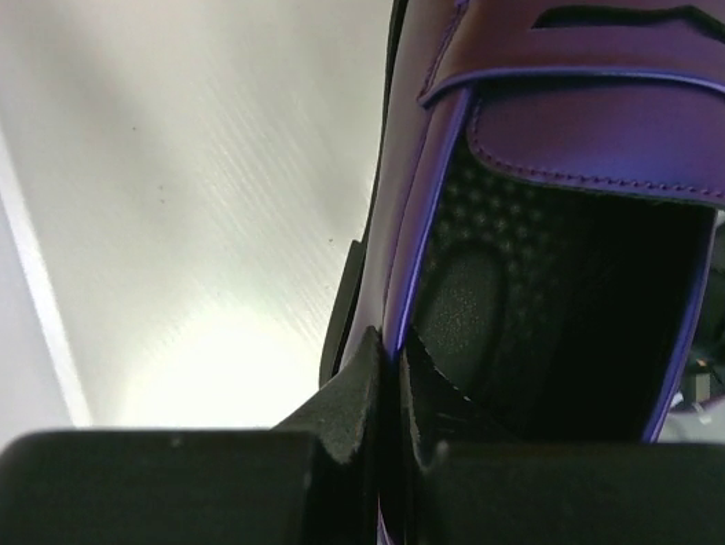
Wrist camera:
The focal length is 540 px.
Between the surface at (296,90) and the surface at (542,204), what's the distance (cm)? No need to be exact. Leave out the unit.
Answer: 17
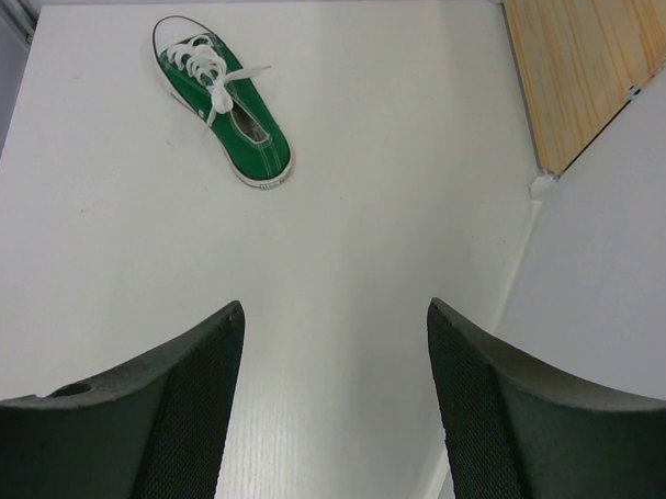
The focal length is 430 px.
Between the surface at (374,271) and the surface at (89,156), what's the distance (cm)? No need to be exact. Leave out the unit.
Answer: 35
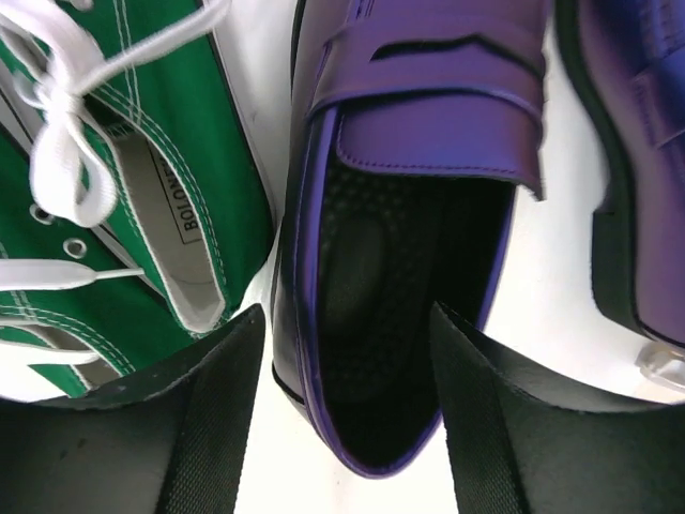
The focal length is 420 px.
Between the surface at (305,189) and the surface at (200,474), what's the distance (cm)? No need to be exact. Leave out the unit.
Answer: 9
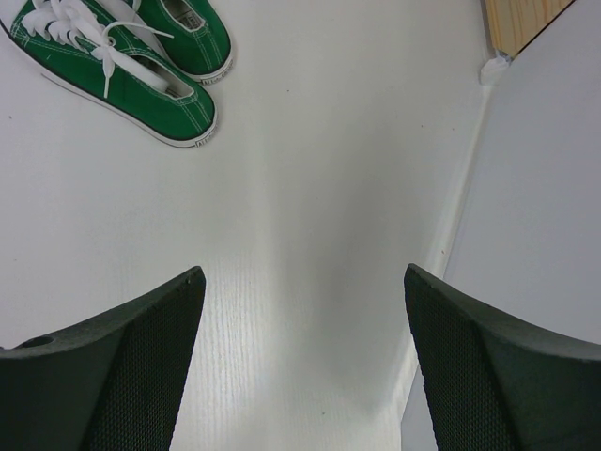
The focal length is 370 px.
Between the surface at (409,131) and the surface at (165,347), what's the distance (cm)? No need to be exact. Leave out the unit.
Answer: 35
